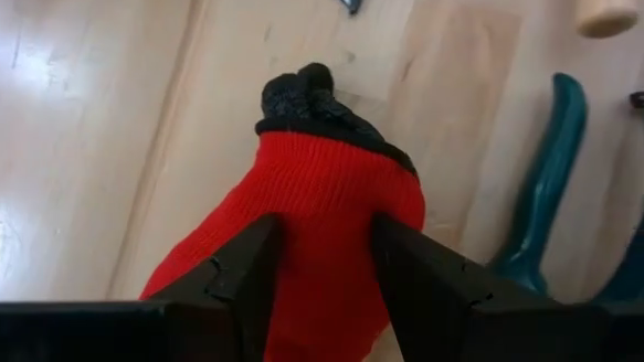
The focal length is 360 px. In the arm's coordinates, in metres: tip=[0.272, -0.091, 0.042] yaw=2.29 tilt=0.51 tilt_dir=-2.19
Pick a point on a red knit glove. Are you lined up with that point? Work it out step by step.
Red knit glove: pixel (317, 224)
Where the gripper would land: (326, 229)
Gap right in the image: about -0.003 m
Gap up in the image: about 0.001 m
Image right, in the arm's axes = (cos(yaw), sin(yaw)) = (cos(2.29), sin(2.29)) = (-0.659, 0.752)
Image up, in the arm's axes = (-sin(yaw), cos(yaw)) = (-0.752, -0.659)
Move = gap right * image right + gap up * image up = -0.003 * (-0.659, 0.752) + 0.001 * (-0.752, -0.659) = (0.001, -0.003) m
Goal = tip + move = (0.272, -0.091) + (0.001, -0.003) = (0.273, -0.094) m
Distance to move = sqrt(0.001^2 + (-0.003)^2) = 0.003 m
Lined up (within 0.02 m)? 0.003 < 0.02, so yes
